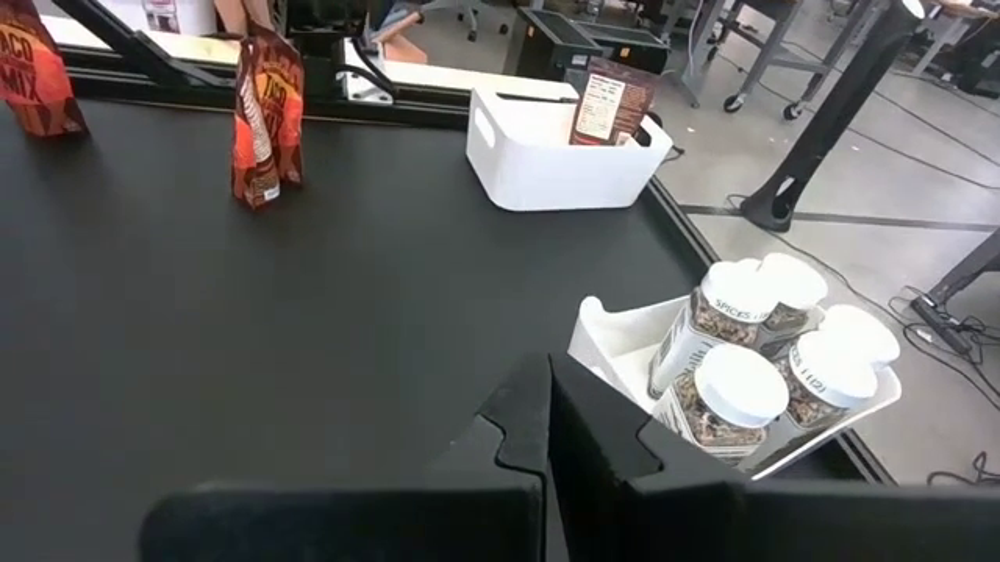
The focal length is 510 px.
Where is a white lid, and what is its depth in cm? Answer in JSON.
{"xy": [741, 384], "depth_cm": 26.0}
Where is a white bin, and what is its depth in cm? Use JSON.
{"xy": [542, 174], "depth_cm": 49.9}
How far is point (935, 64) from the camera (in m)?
4.521
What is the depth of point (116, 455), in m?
0.271
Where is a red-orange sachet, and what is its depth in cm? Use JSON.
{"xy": [269, 67], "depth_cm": 40.4}
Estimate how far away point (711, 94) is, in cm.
346.3
